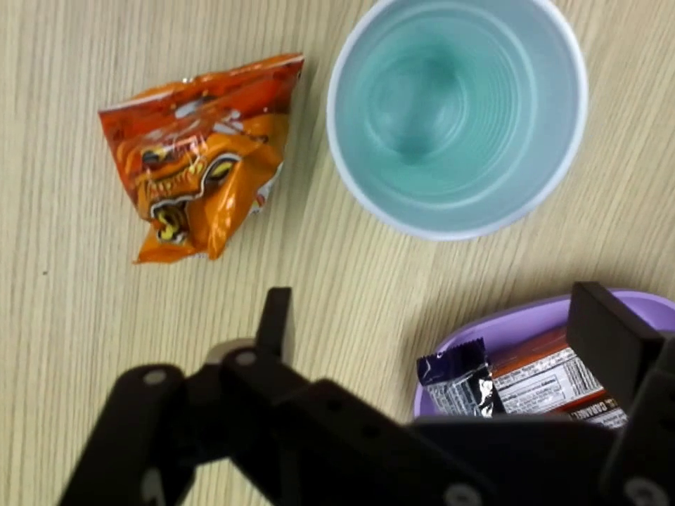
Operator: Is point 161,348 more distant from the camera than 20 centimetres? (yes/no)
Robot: Yes
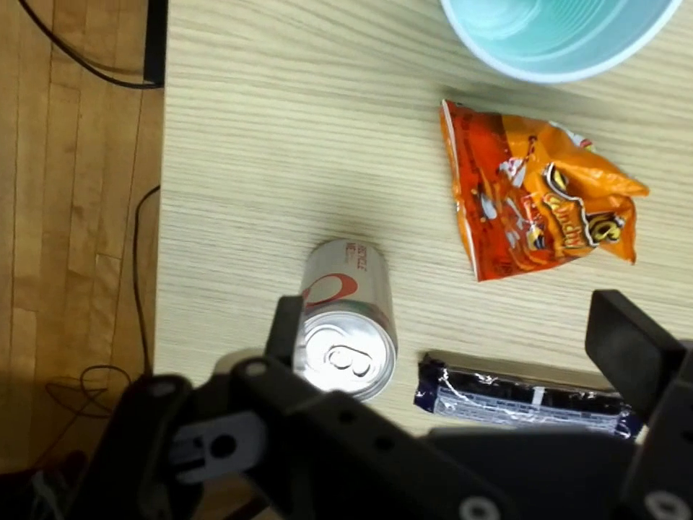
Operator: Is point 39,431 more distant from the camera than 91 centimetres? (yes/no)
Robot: Yes
